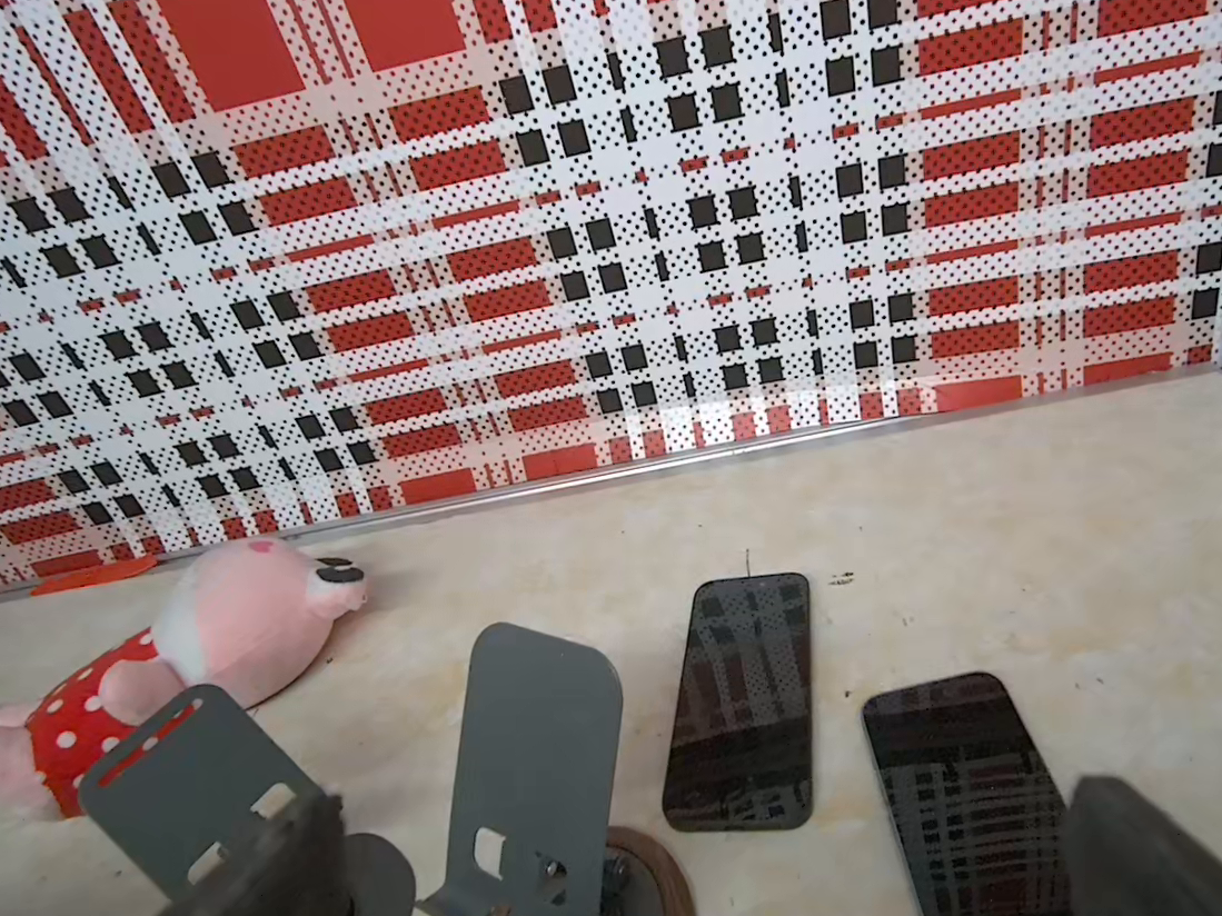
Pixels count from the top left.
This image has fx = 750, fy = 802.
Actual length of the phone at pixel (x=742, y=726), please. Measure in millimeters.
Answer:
Around 142 mm.
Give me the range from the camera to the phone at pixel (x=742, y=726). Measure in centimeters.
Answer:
Around 38.0 cm.
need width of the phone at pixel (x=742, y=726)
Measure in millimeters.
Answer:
Around 69 mm.
